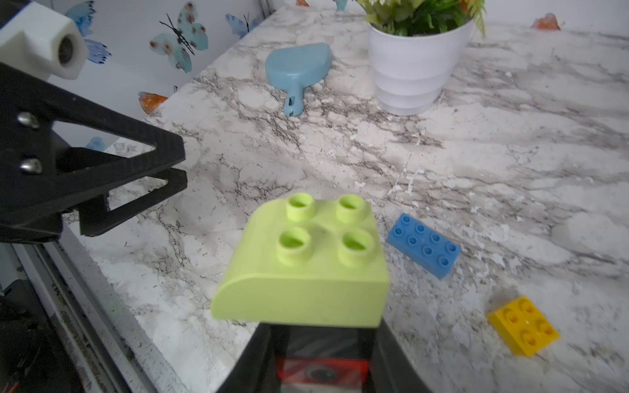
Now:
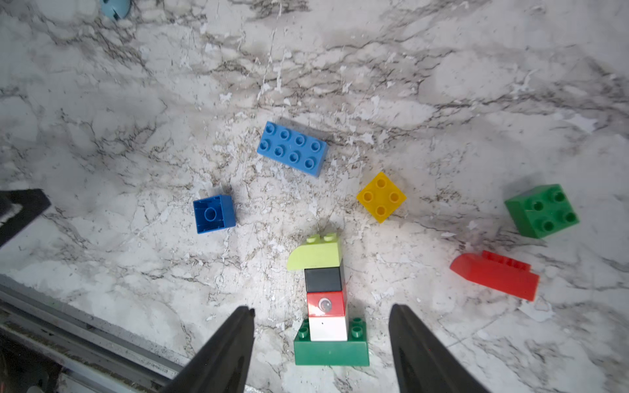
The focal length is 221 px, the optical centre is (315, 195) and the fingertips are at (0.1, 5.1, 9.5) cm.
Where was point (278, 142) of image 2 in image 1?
[411, 232]
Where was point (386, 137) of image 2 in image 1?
[518, 264]
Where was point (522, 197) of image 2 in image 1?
out of view
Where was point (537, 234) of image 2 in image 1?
out of view
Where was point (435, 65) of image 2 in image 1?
[567, 217]
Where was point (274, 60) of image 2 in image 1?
[407, 171]
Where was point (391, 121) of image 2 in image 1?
[523, 250]
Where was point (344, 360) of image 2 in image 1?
out of view
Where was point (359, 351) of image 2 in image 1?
out of view
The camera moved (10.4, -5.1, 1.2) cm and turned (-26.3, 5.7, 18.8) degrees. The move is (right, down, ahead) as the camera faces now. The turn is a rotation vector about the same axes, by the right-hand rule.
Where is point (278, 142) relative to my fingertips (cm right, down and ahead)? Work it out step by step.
In image 1: (411, 232)
Lens distortion: small
With the camera's turn undone = (411, 232) rotated by (26.3, -5.7, -18.8) degrees = (381, 100)
Shift in x = 381 - 278 = 103 px
Pixels from centre = 381 - 315 = 66 px
Depth = (focal length × move right - pixels from centre × move ahead) / shift = (221 × 10.4 - 66 × 1.2) / 103 = (2298.4 - 79.2) / 103 = 2219.2 / 103 = 21.5 cm
Right of the camera ≈ -3.7 cm
Down from the camera ≈ -4.9 cm
From the fingertips = (right, down, depth) - fingertips = (-3.7, -4.9, 21.5) - (0.1, 5.1, 9.5) = (-3.8, -10.0, 12.0) cm
Between the fingers? no
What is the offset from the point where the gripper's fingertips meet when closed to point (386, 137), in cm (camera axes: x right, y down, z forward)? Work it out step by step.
In image 1: (518, 264)
Lens distortion: small
With the camera's turn undone = (518, 264) rotated by (26.3, -5.7, -18.8) degrees = (481, 98)
Shift in x = 481 - 386 = 95 px
Pixels from centre = 481 - 315 = 166 px
Depth = (focal length × move right - pixels from centre × move ahead) / shift = (221 × 10.4 - 166 × 1.2) / 95 = (2298.4 - 199.2) / 95 = 2099.2 / 95 = 22.1 cm
Right of the camera ≈ 7.0 cm
Down from the camera ≈ -5.4 cm
From the fingertips = (right, down, depth) - fingertips = (7.0, -5.4, 22.1) - (0.1, 5.1, 9.5) = (6.9, -10.5, 12.6) cm
Between the fingers? no
